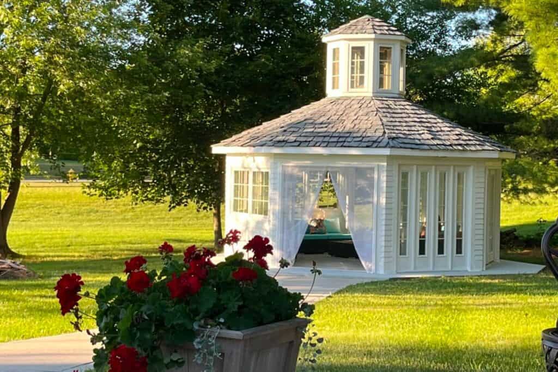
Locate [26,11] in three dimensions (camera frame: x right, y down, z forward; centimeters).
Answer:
(-588, -407, 1964)

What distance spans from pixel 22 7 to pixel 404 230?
33.1ft

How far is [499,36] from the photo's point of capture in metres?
21.8

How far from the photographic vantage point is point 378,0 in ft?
87.4

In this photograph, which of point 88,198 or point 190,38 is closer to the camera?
point 190,38

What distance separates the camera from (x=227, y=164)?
18797 millimetres

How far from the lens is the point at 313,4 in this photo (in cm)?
2630

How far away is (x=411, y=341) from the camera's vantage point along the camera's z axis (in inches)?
360

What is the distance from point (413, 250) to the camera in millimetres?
16734

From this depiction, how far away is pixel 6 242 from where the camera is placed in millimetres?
22031

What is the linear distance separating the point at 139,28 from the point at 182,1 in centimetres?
249

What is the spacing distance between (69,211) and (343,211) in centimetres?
2438

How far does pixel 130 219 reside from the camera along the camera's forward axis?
37781 millimetres

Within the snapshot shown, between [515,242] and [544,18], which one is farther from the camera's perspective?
[515,242]

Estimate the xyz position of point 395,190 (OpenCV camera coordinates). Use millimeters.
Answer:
(2287, 85, 16484)

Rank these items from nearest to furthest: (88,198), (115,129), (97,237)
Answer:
1. (115,129)
2. (97,237)
3. (88,198)

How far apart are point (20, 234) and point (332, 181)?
17.7 metres

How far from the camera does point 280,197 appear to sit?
1716 centimetres

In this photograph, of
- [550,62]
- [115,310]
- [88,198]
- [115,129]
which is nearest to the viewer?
[115,310]

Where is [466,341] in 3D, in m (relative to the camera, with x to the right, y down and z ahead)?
(2.05, 1.69, 9.19)

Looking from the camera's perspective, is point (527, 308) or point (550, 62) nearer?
point (527, 308)

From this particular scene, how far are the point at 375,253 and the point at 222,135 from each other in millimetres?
9277

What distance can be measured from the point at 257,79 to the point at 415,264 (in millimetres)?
9602
